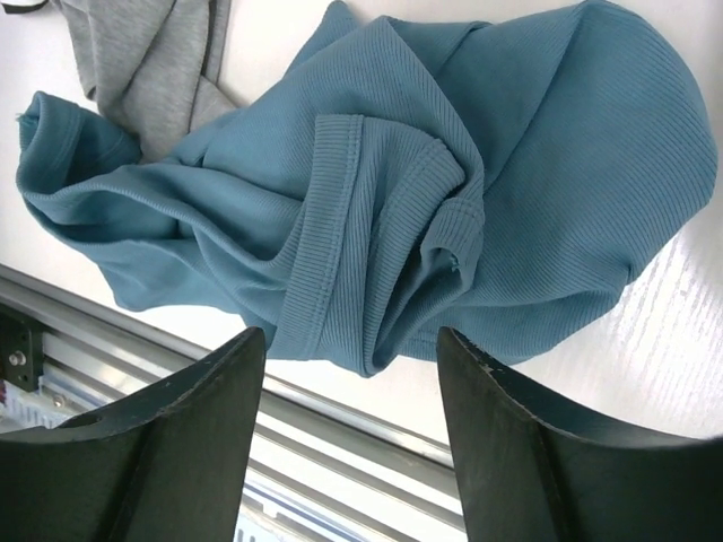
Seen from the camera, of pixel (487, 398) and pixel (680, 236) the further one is pixel (680, 236).
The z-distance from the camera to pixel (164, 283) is 27.5 centimeters.
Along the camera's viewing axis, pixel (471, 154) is 16.4 centimeters out.
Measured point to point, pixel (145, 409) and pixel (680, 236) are 20.6 centimeters apart.
